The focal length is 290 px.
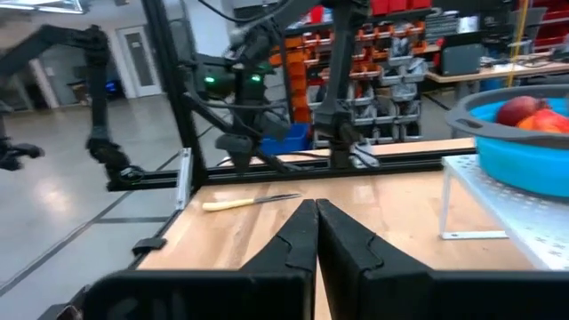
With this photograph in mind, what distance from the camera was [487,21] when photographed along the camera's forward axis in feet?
12.112

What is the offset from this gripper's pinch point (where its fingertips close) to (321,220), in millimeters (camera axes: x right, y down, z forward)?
(0, -1, -23)

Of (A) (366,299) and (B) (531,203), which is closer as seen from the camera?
(A) (366,299)

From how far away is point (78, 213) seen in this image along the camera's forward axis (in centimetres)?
245.2

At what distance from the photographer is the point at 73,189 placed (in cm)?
294.3

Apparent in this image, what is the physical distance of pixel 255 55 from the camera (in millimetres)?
481

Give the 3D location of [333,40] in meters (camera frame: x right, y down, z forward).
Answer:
(0.102, -0.256, 0.606)

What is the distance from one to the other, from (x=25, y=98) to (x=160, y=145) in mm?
2884

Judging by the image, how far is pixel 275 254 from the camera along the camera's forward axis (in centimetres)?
6.4

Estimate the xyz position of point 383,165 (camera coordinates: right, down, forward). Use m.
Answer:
(0.226, 0.011, 0.661)

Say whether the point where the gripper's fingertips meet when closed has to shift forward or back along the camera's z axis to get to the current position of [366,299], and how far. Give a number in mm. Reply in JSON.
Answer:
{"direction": "back", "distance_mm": 54}

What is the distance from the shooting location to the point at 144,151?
373.5 centimetres

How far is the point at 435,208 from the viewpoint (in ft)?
1.699

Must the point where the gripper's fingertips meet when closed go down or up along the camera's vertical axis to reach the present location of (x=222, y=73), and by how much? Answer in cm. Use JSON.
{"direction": "up", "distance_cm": 16.3}

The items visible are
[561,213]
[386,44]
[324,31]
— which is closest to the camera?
[561,213]

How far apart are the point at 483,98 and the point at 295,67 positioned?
89.33 inches

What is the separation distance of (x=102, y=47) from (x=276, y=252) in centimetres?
82.9

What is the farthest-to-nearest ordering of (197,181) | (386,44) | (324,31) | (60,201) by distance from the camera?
1. (60,201)
2. (324,31)
3. (386,44)
4. (197,181)

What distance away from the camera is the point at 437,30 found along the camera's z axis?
345.6cm

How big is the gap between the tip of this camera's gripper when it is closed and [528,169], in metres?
0.275

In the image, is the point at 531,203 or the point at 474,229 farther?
the point at 474,229

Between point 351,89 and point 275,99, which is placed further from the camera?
point 275,99

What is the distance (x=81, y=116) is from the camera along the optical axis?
16.509ft

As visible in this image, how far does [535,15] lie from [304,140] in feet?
9.982

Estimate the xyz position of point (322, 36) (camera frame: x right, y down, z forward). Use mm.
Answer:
(284, -970, 2213)

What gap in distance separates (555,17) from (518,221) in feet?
15.448

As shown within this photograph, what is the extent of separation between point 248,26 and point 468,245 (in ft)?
1.597
